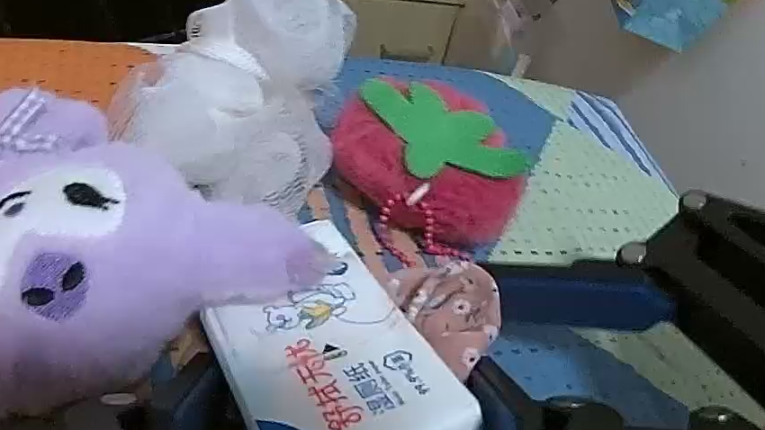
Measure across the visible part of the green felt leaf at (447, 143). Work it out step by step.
Physical size ~ 5.0 cm
Edges: (365, 103), (512, 176)
Size in the image = sqrt((512 - 365)**2 + (176 - 103)**2) = 164 px
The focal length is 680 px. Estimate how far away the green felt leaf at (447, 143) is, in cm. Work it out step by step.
Distance = focal length * physical size / size in the image = 680 * 5.0 / 164 = 20.7 cm
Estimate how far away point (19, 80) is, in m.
0.226
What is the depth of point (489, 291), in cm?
16.0
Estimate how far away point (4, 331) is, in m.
0.124
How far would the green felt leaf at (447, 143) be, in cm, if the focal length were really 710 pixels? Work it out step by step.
Distance = focal length * physical size / size in the image = 710 * 5.0 / 164 = 21.6 cm
